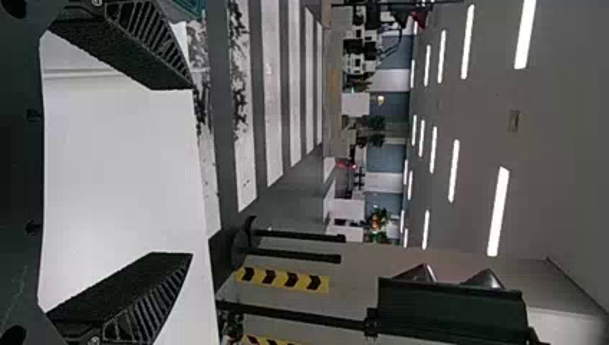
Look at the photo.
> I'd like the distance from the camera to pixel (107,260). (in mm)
Approximately 447 millimeters.
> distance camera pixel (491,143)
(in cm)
Roughly 429.1 centimeters.
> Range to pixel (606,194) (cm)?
Pixel (606,194) sits about 216.6 centimeters away.
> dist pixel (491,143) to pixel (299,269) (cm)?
I'd say 332.1 centimeters.
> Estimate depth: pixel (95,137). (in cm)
That's 41.9 centimeters.
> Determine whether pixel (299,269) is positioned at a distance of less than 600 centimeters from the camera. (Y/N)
Y
